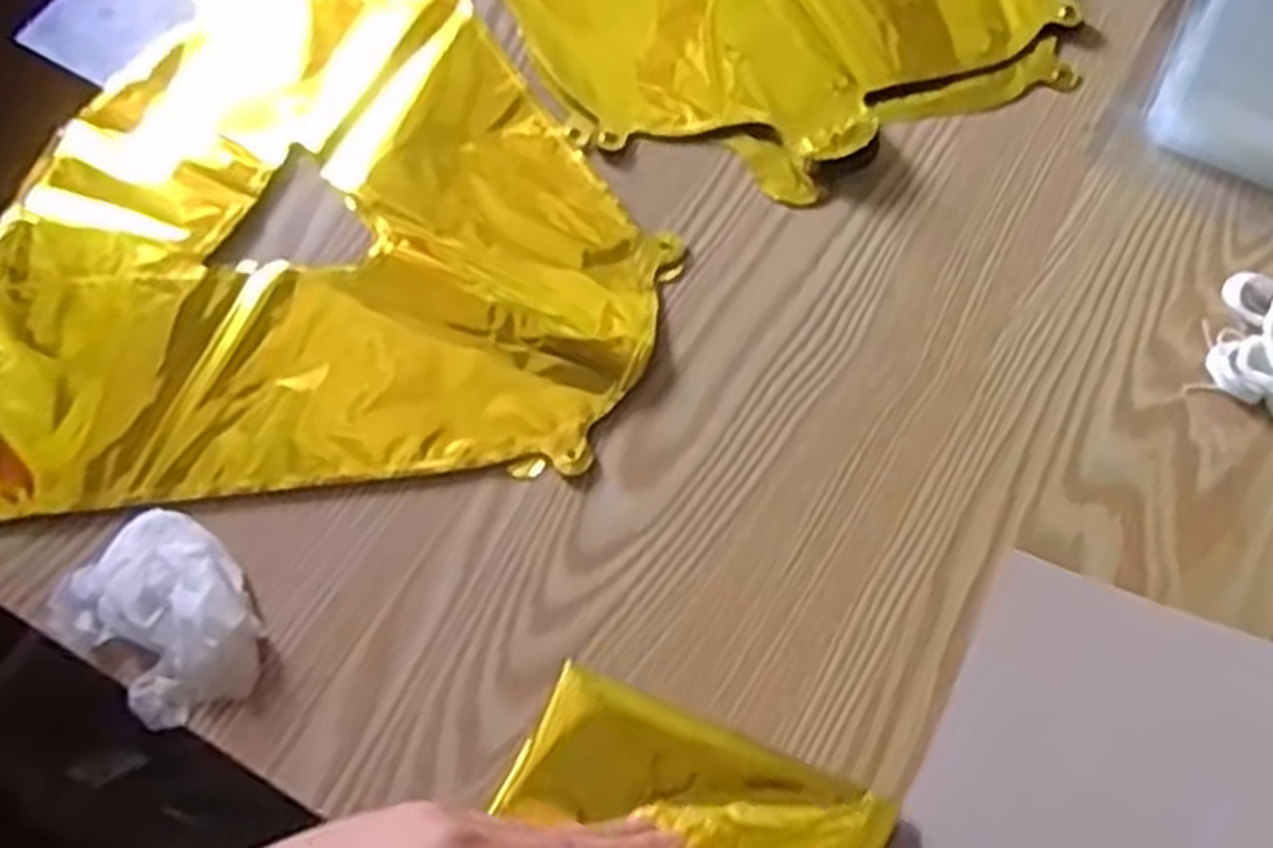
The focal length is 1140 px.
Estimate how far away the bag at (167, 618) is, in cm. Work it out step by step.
Endpoints: (100, 547), (248, 697)
Physical size ≈ 7.9 cm
Size in the image = √((248 − 100)² + (697 − 547)²) = 211 px
Distance = focal length × physical size ÷ size in the image = 1140 × 7.9 ÷ 211 = 42.7 cm
